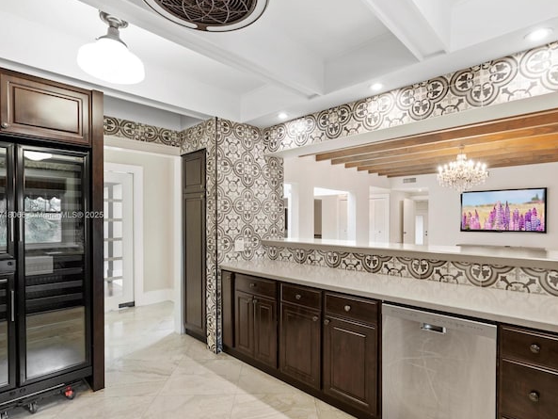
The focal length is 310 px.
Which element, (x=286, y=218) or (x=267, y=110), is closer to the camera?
(x=267, y=110)

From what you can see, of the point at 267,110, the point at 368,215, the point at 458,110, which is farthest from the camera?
the point at 368,215

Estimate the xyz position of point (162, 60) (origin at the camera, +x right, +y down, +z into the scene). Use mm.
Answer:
(-956, -1219, 2623)

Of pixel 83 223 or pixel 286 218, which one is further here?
pixel 286 218

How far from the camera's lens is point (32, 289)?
221 centimetres

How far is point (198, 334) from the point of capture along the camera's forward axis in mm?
3498

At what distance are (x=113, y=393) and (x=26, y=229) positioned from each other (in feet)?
4.54

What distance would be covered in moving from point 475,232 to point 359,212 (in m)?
2.30

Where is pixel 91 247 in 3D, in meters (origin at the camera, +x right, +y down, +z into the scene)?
(-1.43, 0.29, 2.43)

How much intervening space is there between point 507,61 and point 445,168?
323 centimetres

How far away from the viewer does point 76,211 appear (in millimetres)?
2407

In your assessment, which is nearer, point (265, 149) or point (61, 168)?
point (61, 168)

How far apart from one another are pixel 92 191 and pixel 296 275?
1713 mm

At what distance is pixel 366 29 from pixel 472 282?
6.15 feet

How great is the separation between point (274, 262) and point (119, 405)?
177 cm

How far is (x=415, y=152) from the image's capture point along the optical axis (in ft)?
14.9

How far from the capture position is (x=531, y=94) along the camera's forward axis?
1796 mm

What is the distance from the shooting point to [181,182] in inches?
146

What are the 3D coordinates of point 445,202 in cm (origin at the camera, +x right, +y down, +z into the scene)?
(359, -14, 672)

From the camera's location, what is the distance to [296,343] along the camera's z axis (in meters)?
2.45

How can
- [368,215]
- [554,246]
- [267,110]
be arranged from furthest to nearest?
[368,215]
[554,246]
[267,110]

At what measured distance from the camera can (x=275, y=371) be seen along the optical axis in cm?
265

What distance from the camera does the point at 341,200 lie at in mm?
8409
